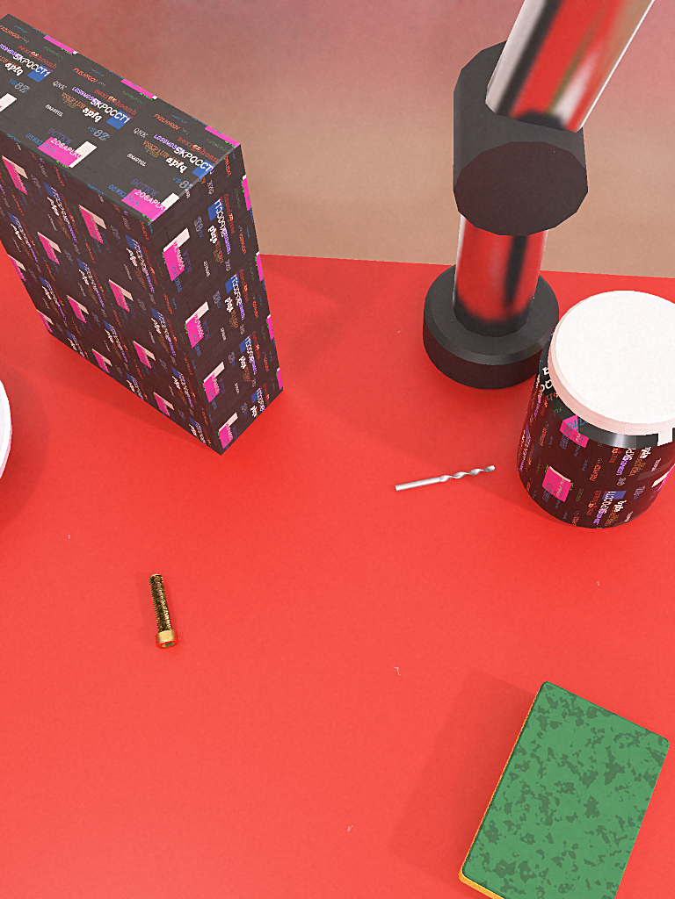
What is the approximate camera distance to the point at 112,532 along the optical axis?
557 mm

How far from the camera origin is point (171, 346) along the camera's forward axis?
1.612ft

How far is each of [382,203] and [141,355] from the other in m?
0.298

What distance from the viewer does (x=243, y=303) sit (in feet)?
1.641

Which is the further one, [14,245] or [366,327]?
[366,327]

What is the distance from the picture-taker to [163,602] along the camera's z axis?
0.526m

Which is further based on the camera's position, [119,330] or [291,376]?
[291,376]

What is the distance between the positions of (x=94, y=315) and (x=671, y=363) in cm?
31.0

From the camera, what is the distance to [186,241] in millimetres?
429

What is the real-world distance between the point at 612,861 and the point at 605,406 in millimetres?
208

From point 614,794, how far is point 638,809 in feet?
0.039

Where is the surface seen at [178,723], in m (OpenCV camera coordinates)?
(-0.083, 0.144, 0.502)

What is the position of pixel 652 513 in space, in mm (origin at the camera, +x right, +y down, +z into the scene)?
(181, 37, 548)

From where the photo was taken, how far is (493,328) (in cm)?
56.3

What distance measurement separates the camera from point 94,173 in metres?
0.416

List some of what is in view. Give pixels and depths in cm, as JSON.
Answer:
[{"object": "box", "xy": [134, 236], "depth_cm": 41.8}, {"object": "bolt", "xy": [162, 614], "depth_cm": 52.1}]

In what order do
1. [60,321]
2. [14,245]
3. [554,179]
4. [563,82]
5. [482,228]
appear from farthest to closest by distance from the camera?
[60,321] > [14,245] > [482,228] > [554,179] > [563,82]

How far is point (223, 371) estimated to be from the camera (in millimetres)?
523
